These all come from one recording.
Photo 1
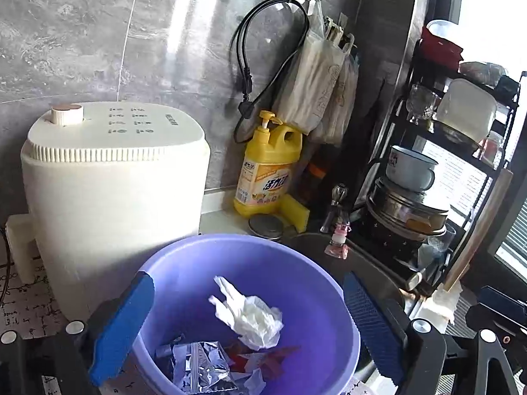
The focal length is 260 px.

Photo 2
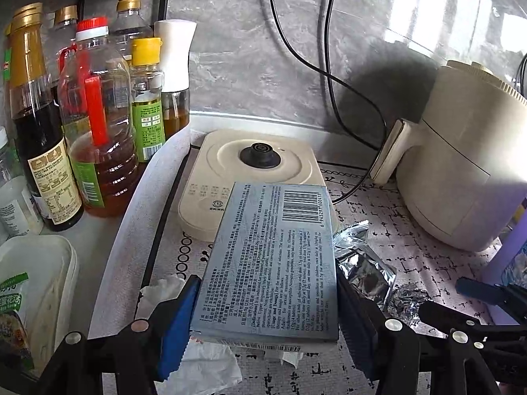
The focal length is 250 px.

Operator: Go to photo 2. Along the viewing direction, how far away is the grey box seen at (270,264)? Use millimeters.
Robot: That's 115 mm.
